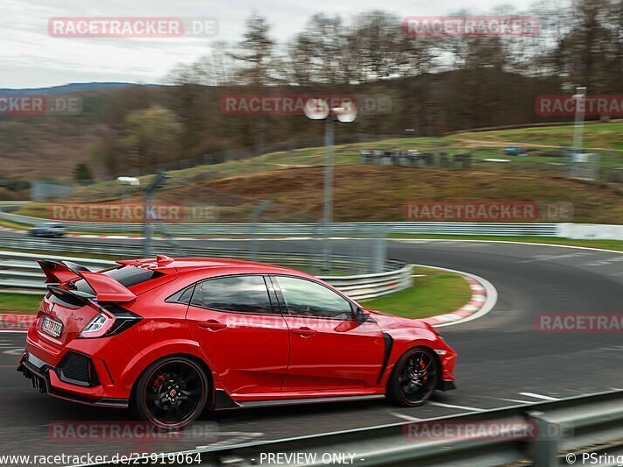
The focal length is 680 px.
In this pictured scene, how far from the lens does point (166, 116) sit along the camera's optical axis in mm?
76470

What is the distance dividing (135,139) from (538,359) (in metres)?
71.1

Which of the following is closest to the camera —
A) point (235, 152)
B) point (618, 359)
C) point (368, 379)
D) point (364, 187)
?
point (368, 379)

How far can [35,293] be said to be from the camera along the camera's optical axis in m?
12.9

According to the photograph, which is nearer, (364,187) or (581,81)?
(364,187)

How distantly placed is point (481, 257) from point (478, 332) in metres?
13.7

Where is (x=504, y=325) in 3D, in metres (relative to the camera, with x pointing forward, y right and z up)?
(12.81, 3.60, -1.72)

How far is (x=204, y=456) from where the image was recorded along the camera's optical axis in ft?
9.44

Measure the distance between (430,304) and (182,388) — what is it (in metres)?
10.3

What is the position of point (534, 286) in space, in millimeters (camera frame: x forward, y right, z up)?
(18316, 5963, -1426)

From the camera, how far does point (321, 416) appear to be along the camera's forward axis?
619cm

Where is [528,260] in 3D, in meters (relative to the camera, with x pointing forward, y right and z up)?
(23.95, 7.58, -0.95)

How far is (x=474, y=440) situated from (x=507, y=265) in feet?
66.6

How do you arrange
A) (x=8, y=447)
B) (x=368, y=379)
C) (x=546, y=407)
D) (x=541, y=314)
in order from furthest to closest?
1. (x=541, y=314)
2. (x=368, y=379)
3. (x=8, y=447)
4. (x=546, y=407)

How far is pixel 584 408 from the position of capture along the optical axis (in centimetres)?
395

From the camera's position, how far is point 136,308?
5375 mm

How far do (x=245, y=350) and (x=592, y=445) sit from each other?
2.82 meters

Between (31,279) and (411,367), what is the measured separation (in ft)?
28.9

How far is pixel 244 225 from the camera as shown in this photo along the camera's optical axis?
14.7 meters

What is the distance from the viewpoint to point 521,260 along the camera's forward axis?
78.6 feet

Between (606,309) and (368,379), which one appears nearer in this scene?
(368,379)

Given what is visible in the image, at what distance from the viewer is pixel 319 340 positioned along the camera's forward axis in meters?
6.11

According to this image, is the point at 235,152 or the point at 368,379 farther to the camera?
the point at 235,152
